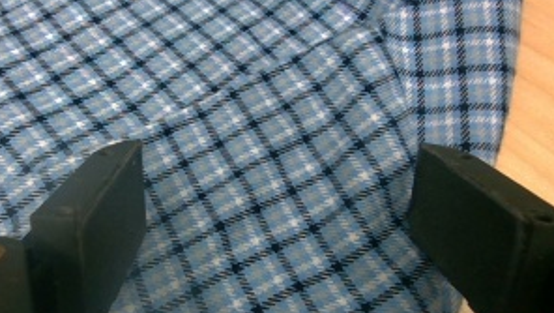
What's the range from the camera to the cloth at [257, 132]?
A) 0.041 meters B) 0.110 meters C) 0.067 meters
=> B)
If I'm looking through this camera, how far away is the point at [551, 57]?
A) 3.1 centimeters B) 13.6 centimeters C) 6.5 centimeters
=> B)
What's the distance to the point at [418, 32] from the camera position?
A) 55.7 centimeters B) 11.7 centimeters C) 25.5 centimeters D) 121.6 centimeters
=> B)
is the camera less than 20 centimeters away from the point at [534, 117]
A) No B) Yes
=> B)
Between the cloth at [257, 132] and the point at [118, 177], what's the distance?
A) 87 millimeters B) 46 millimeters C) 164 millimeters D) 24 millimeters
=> B)
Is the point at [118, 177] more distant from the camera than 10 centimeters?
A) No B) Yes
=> A)
